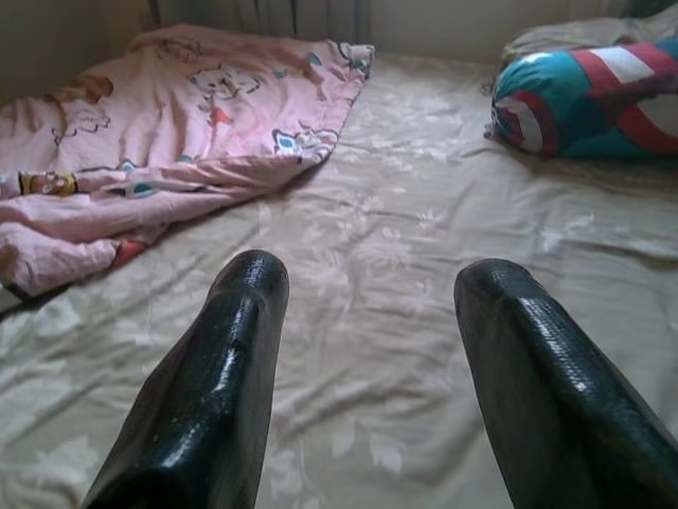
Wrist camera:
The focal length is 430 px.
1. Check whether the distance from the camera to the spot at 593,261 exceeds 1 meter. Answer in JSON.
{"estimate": false}
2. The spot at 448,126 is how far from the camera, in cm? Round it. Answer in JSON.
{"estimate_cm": 94}
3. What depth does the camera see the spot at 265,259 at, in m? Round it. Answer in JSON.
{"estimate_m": 0.10}
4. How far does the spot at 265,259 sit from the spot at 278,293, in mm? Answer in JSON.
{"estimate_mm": 9}
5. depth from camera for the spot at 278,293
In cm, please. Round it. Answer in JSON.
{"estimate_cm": 9}
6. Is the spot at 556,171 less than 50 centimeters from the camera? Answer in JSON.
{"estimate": false}
